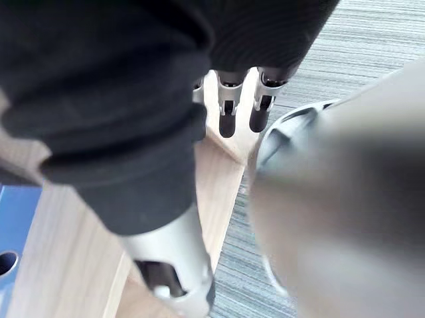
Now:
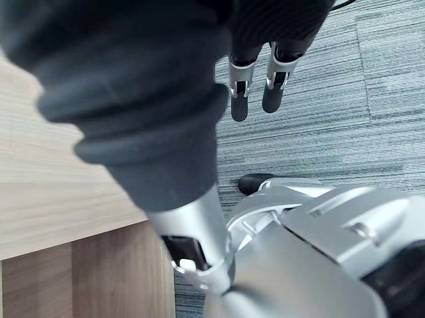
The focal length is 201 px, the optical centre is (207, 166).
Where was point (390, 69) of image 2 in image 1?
out of view
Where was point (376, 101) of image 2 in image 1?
out of view
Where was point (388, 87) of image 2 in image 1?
out of view
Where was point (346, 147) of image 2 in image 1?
out of view
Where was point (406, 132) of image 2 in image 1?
out of view
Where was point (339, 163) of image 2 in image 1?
out of view
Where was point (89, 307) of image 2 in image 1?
hidden
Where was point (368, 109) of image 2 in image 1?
out of view
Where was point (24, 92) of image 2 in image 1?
out of view
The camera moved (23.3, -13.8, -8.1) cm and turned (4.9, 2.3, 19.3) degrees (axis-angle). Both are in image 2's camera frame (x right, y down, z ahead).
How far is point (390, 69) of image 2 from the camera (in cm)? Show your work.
Match in image 1: out of view, so can't triangulate
Estimated depth ≈ 51.6 cm
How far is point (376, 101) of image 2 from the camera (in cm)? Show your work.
Match in image 1: out of view, so can't triangulate
Estimated depth ≈ 52.0 cm
